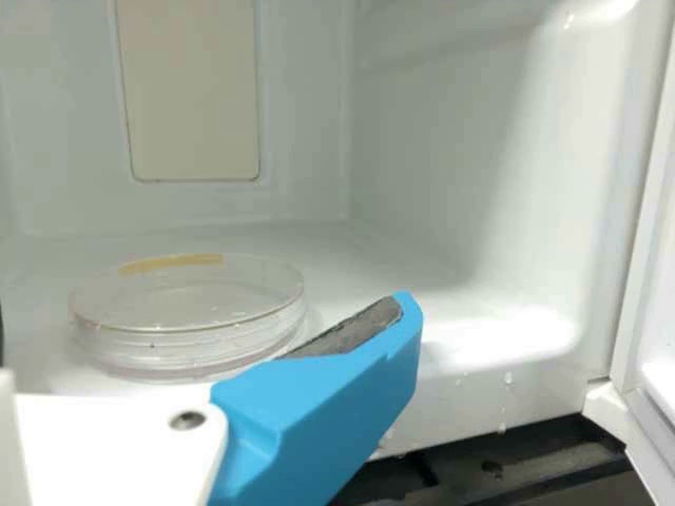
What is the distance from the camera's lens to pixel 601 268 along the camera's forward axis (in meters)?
0.174

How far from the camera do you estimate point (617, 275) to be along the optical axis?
0.174 metres

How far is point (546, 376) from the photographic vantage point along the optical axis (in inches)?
6.94

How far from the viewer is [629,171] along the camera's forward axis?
0.166 meters

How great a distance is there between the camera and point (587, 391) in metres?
0.184

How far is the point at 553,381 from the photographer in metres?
0.178
